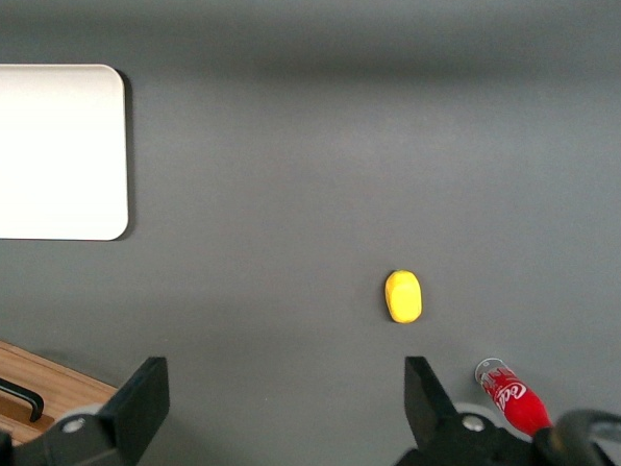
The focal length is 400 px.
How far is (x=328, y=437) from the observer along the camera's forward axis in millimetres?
659

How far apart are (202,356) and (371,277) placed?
0.979ft

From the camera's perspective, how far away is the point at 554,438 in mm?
93

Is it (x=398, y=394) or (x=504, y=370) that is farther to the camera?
(x=398, y=394)

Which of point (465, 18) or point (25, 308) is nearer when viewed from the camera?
point (465, 18)

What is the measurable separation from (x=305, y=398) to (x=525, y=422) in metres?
0.32

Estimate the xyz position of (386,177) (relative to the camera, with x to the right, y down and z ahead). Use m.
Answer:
(0.114, -0.084, 0.608)

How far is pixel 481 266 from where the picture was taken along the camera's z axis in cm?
62.0

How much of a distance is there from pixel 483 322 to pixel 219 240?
433 millimetres

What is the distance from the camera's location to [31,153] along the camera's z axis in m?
0.61

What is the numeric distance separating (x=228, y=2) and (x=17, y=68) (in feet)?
1.11

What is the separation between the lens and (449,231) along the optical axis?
61.5cm

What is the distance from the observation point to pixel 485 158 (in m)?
0.60

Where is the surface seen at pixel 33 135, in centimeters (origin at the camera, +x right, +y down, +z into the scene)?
(-42.9, -15.2, 61.1)

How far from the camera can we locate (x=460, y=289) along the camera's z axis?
625 mm

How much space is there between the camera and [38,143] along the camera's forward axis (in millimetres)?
612

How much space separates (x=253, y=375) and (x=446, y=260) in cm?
35.7

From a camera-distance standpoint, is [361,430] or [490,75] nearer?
[490,75]

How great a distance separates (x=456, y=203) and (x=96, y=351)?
2.037 ft

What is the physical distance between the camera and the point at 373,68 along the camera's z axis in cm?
58.9

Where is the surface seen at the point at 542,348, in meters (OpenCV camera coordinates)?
(0.365, 0.182, 0.634)
